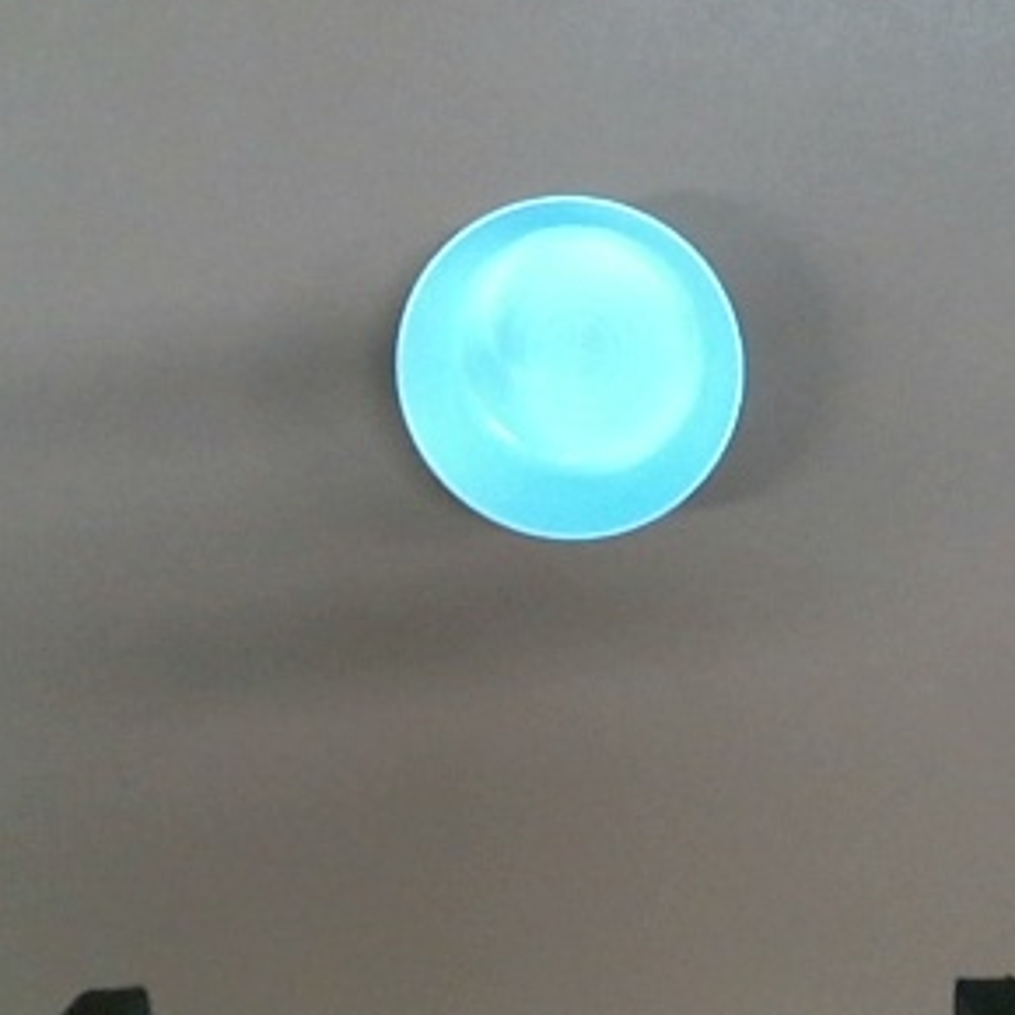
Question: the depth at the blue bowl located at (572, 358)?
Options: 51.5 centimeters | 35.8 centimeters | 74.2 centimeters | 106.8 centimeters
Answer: 51.5 centimeters

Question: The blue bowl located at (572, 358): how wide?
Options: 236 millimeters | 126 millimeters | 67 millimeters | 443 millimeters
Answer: 126 millimeters

